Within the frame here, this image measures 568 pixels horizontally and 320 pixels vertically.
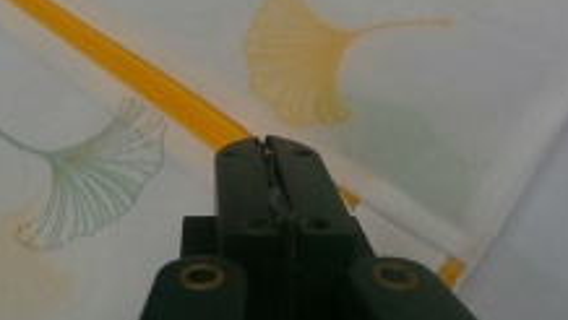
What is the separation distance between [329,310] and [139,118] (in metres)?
0.112

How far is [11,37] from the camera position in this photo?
7.60 inches

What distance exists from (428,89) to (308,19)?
45 mm

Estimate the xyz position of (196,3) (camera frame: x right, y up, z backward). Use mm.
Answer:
(-30, 54, -192)

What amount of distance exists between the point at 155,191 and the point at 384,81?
2.86 inches

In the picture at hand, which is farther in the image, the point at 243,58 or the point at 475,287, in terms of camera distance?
the point at 243,58

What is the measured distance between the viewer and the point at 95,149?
6.49 inches

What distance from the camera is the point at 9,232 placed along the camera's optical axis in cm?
15.4

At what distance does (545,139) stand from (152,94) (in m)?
0.111

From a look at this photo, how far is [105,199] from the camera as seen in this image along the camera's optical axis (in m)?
0.156

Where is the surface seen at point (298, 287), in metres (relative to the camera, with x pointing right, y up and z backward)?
(0.002, -0.016, -0.074)

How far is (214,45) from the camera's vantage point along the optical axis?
0.181 metres

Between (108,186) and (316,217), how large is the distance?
0.324 ft

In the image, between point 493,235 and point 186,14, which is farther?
point 186,14

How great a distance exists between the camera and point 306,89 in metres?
0.169

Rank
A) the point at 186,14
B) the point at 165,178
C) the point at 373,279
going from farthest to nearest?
the point at 186,14, the point at 165,178, the point at 373,279

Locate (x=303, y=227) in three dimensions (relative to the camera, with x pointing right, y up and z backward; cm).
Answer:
(0.2, -0.9, -7.3)

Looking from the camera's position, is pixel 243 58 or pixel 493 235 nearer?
pixel 493 235

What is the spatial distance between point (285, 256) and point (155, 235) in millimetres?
84

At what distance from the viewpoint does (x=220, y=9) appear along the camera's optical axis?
0.621 feet

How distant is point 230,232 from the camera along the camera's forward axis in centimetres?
7.4

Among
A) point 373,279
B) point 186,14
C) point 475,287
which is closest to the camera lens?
point 373,279

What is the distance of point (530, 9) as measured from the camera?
0.177 metres
